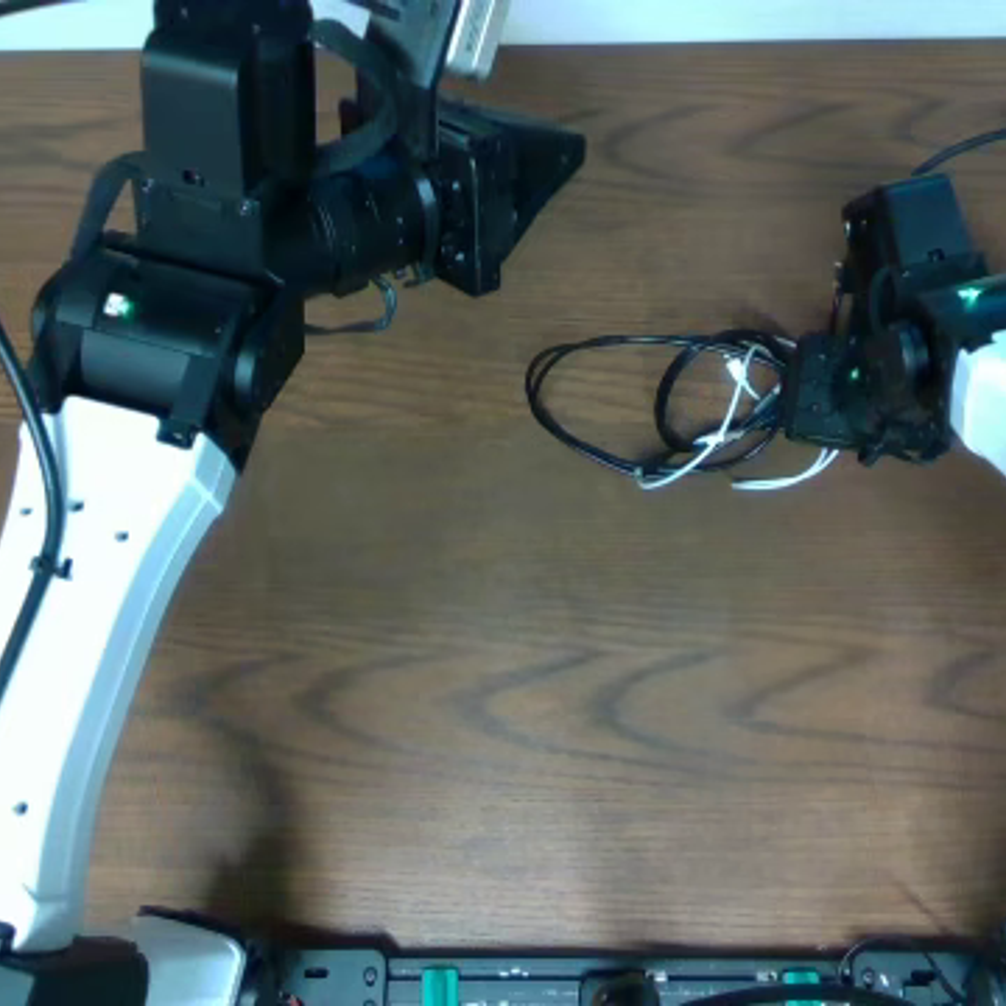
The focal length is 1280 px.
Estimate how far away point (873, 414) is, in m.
0.750
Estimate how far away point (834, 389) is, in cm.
79.1
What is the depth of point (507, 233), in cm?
58.8
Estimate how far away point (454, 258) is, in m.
0.560
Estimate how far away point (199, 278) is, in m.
0.459
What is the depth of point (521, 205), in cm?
59.9
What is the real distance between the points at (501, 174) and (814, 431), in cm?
33.0
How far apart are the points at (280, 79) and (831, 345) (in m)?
0.443
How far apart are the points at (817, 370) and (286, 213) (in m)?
0.400
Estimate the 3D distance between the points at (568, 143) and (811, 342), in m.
0.258
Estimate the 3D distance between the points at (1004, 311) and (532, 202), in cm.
23.1
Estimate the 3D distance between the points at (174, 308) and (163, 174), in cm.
5.5
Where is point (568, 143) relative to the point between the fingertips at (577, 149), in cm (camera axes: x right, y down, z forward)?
-0.5, 0.1, -1.4
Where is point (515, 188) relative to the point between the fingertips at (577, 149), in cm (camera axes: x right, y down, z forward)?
-3.0, 2.1, -0.8
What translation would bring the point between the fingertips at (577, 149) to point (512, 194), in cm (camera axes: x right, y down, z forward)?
-3.1, 2.3, -0.7
